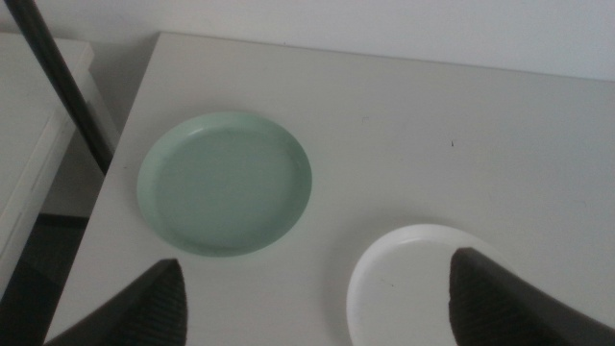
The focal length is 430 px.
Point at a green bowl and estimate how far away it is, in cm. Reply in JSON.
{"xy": [224, 183], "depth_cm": 48.6}
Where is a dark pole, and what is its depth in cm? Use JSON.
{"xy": [61, 82], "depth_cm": 39.9}
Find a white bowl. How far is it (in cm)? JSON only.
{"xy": [422, 283], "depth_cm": 44.0}
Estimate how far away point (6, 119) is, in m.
0.503
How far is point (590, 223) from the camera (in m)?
0.496
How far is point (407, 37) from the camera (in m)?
0.602
